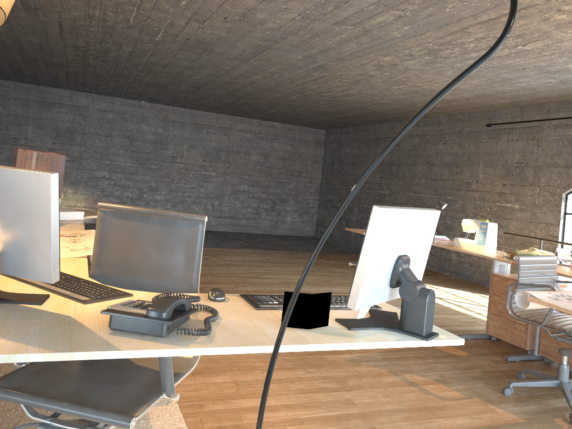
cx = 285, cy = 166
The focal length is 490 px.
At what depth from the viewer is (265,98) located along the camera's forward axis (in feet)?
27.1

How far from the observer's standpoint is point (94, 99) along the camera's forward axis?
9.95m

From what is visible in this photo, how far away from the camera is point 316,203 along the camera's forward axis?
11905mm

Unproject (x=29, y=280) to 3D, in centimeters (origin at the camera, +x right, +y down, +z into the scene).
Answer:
(-86, 38, 166)

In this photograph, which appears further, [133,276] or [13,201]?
[133,276]

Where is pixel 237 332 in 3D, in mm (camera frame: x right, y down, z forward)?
(-136, 459, 1369)

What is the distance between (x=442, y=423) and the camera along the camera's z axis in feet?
8.42

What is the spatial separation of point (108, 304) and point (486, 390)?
259 cm

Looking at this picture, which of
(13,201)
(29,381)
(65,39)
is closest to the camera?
(13,201)

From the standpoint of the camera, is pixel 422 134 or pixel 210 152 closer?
pixel 422 134

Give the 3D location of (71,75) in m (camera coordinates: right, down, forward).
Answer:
(-3.49, -1.48, 8.02)

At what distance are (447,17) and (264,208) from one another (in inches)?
322

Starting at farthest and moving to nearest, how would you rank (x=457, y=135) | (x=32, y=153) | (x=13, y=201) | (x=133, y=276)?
1. (x=457, y=135)
2. (x=32, y=153)
3. (x=133, y=276)
4. (x=13, y=201)

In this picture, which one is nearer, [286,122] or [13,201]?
[13,201]

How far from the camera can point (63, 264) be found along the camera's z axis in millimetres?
2004

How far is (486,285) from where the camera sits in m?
6.89

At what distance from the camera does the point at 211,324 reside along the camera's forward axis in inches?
55.7

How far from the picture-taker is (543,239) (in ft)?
17.9

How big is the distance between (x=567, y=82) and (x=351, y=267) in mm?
3762

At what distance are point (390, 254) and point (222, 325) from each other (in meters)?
0.55

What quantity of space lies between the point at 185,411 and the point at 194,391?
0.74 ft

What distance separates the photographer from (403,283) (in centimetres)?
155

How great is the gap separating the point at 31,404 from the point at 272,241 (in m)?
8.87
